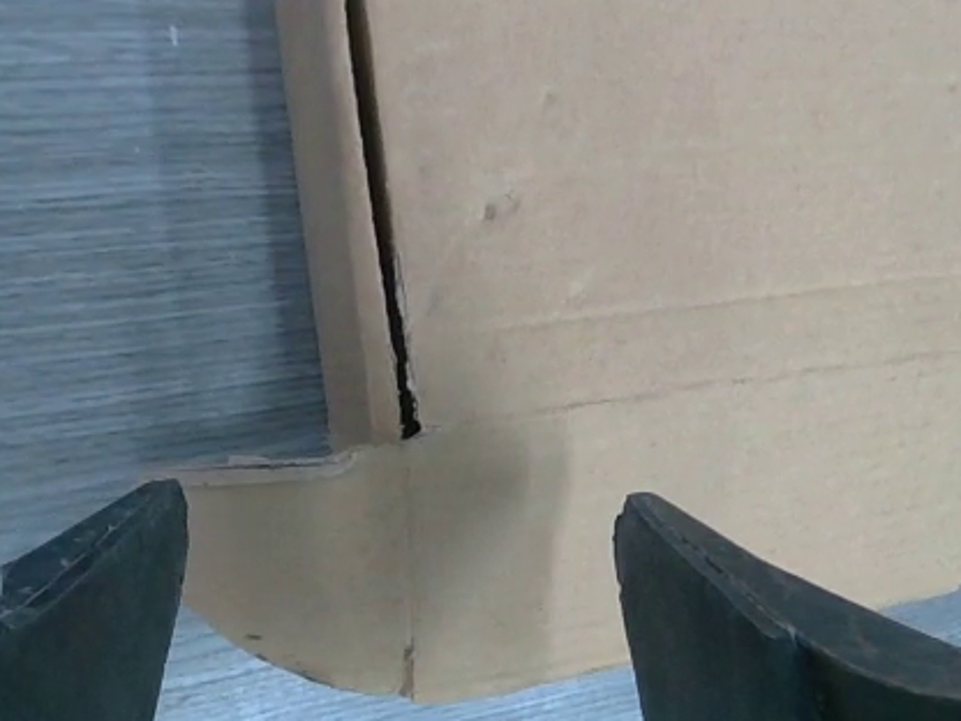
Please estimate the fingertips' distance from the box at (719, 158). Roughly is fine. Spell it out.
Four inches.
